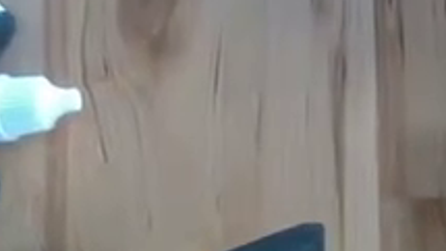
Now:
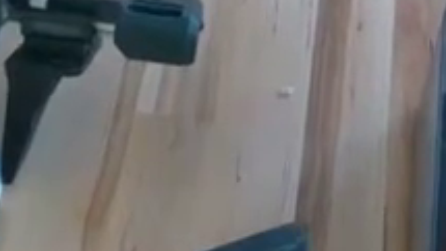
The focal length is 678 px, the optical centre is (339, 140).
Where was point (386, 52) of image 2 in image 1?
out of view
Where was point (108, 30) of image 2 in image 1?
out of view
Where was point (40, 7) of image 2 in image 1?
out of view
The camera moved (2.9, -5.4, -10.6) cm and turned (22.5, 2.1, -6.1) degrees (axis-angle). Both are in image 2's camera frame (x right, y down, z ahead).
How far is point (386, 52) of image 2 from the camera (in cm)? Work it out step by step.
In image 1: out of view, so can't triangulate
Depth by eye ≈ 38.2 cm
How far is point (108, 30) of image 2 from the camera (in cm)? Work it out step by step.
In image 1: out of view, so can't triangulate
Depth by eye ≈ 28.8 cm
